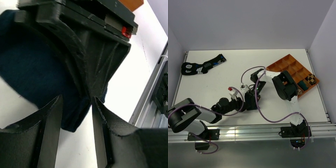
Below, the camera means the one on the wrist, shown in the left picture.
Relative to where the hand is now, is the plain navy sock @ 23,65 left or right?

Left

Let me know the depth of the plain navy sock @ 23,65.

17.9 centimeters

